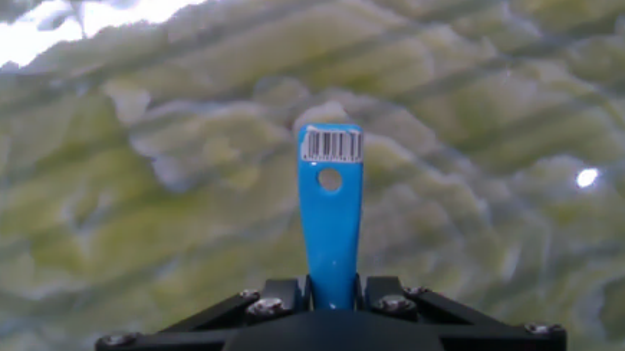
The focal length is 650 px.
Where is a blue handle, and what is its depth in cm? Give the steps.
Position in the image: (329, 141)
Endpoints: (302, 216), (359, 216)
Size in the image = 359 - 302 = 57 px
Physical size ≈ 1.4 cm
Distance = focal length * physical size / size in the image = 650 * 1.4 / 57 = 16.0 cm
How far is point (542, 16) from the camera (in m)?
0.390
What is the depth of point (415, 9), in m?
0.392
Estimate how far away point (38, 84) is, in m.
0.384
